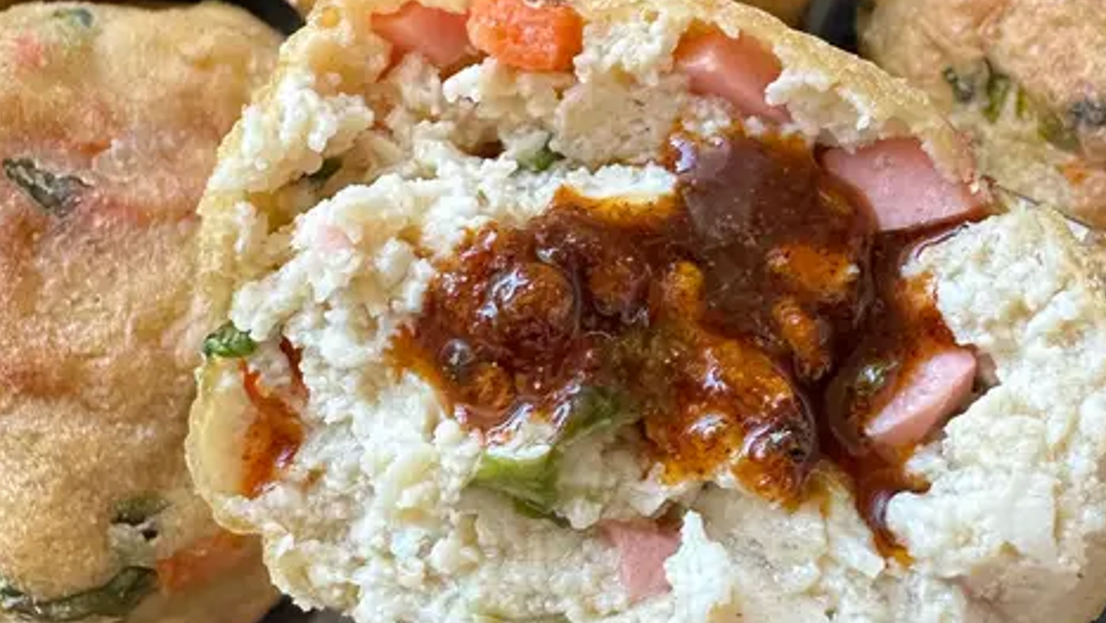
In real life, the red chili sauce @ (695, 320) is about 1.4 inches long.
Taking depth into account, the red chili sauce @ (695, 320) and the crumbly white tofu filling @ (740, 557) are 0.7 inches apart.
